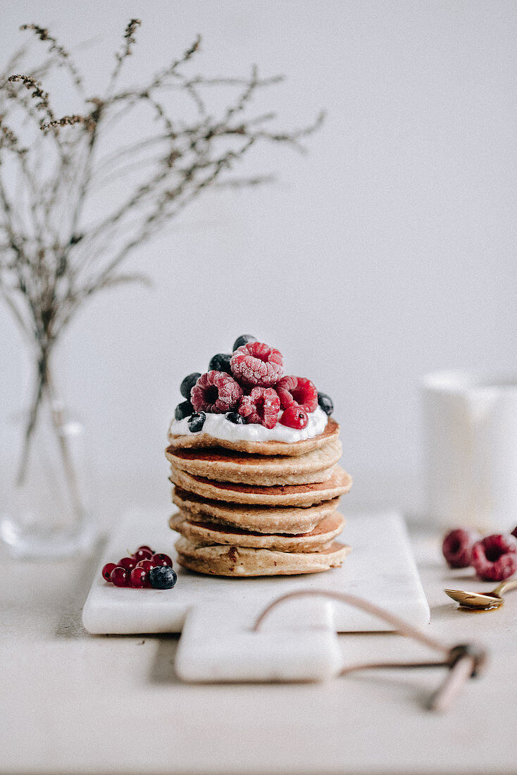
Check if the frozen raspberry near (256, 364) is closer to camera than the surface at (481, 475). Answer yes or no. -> Yes.
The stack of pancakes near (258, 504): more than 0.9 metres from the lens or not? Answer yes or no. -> No.
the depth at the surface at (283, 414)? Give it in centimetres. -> 51.3 centimetres.
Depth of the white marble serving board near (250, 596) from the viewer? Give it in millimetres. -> 492 millimetres.
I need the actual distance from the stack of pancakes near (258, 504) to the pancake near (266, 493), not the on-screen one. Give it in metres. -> 0.008 metres.
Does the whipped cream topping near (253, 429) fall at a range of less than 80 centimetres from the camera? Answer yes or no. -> Yes.
